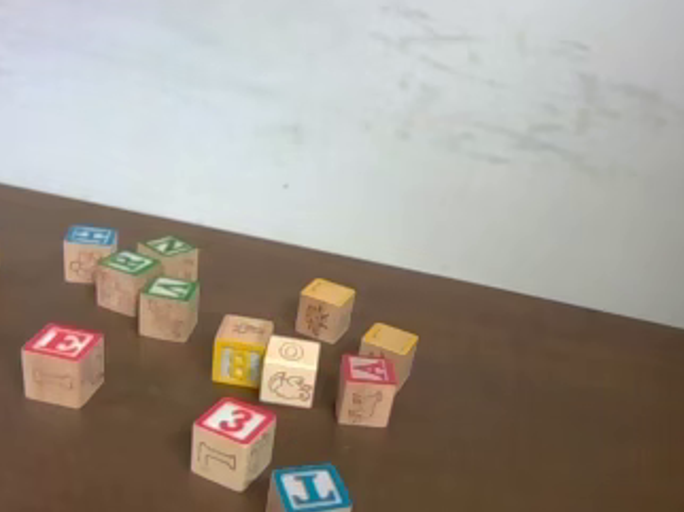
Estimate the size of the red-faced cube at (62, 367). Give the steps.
Actual size ≈ 4.2 cm
Endpoints: (62, 326), (62, 404)
Size in pixels = 404 - 326 = 78 px
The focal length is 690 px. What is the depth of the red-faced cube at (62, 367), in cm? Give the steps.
Depth = focal length × actual size / size in pixels = 690 × 4.2 / 78 = 37.2 cm
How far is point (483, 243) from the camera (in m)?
0.61
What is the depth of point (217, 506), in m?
0.33
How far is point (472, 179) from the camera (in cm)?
58.4
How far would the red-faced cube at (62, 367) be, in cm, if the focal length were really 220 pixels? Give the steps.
Depth = focal length × actual size / size in pixels = 220 × 4.2 / 78 = 11.8 cm
